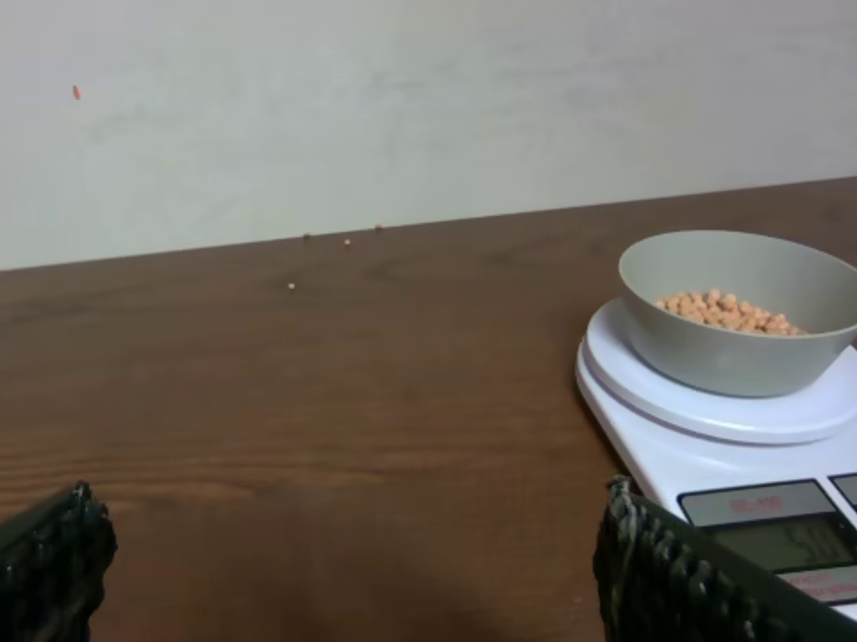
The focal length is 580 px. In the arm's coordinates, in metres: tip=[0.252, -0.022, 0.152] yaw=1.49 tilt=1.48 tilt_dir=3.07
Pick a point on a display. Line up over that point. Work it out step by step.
Display: pixel (795, 543)
Where the gripper would land: below the image
Offset right in the image ≈ 0.173 m
Offset up in the image ≈ 0.097 m
Image right, in the arm's axes = (cos(yaw), sin(yaw)) = (cos(1.49), sin(1.49)) = (0.081, 0.997)
Image up, in the arm's axes = (-sin(yaw), cos(yaw)) = (-0.997, 0.081)
Move = offset right × image right + offset up × image up = 0.173 × (0.081, 0.997) + 0.097 × (-0.997, 0.081) = (-0.083, 0.180) m
New position = tip + move = (0.252, -0.022) + (-0.083, 0.180) = (0.169, 0.158) m
Length of the move = √((-0.083)² + 0.180²) = 0.198 m
Lined up already (within 0.02 m)? 0.198 ≥ 0.02, so no
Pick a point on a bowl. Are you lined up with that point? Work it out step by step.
Bowl: pixel (779, 275)
Where the gripper would land: below the image
Offset right in the image ≈ 0.236 m
Offset up in the image ≈ 0.237 m
Image right, in the arm's axes = (cos(yaw), sin(yaw)) = (cos(1.49), sin(1.49)) = (0.081, 0.997)
Image up, in the arm's axes = (-sin(yaw), cos(yaw)) = (-0.997, 0.081)
Move = offset right × image right + offset up × image up = 0.236 × (0.081, 0.997) + 0.237 × (-0.997, 0.081) = (-0.217, 0.254) m
New position = tip + move = (0.252, -0.022) + (-0.217, 0.254) = (0.035, 0.232) m
Length of the move = √((-0.217)² + 0.254²) = 0.334 m
Lined up (within 0.02 m)? 0.334 ≥ 0.02, so no
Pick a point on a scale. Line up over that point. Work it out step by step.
Scale: pixel (788, 471)
Where the gripper would land: below the image
Offset right in the image ≈ 0.191 m
Offset up in the image ≈ 0.132 m
Image right, in the arm's axes = (cos(yaw), sin(yaw)) = (cos(1.49), sin(1.49)) = (0.081, 0.997)
Image up, in the arm's axes = (-sin(yaw), cos(yaw)) = (-0.997, 0.081)
Move = offset right × image right + offset up × image up = 0.191 × (0.081, 0.997) + 0.132 × (-0.997, 0.081) = (-0.116, 0.201) m
New position = tip + move = (0.252, -0.022) + (-0.116, 0.201) = (0.136, 0.179) m
Length of the move = √((-0.116)² + 0.201²) = 0.232 m
Lined up already (within 0.02 m)? 0.232 ≥ 0.02, so no
